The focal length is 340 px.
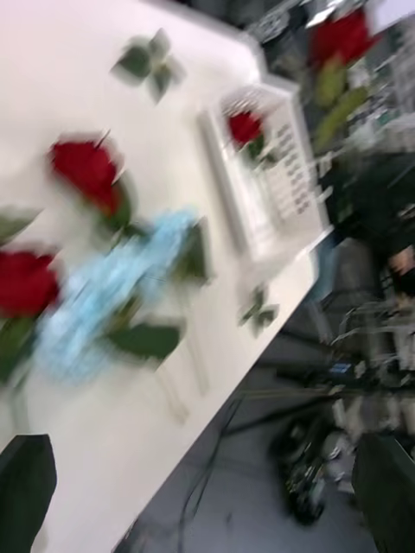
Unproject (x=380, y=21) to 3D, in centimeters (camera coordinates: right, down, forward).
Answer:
(118.6, -173.5, 227.1)

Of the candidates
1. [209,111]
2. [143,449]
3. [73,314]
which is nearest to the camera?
[73,314]

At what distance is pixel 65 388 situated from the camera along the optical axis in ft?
1.27

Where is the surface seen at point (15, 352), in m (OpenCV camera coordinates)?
(-0.181, 0.072, 0.319)

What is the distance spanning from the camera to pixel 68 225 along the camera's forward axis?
42.1 cm

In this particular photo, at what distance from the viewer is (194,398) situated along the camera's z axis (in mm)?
560

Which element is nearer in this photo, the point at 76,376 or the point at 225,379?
the point at 76,376

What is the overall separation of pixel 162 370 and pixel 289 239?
1.691ft

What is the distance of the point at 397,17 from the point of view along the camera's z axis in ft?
7.22

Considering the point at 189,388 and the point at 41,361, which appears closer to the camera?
the point at 41,361

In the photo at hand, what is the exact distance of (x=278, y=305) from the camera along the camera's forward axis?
33.81 inches

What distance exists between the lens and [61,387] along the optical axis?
0.39 metres

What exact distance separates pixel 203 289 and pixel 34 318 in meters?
0.34

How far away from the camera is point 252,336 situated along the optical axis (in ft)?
2.40

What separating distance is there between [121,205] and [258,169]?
52.0cm

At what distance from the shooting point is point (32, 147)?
397 mm

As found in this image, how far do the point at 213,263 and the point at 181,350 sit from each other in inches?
7.42

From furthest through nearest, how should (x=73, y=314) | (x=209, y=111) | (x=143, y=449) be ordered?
1. (x=209, y=111)
2. (x=143, y=449)
3. (x=73, y=314)

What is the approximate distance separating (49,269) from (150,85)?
0.41m

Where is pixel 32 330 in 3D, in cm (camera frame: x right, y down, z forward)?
(-16.8, 5.2, 32.6)

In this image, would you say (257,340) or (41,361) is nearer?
(41,361)

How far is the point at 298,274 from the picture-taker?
38.83 inches

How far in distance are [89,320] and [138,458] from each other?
24.0 centimetres
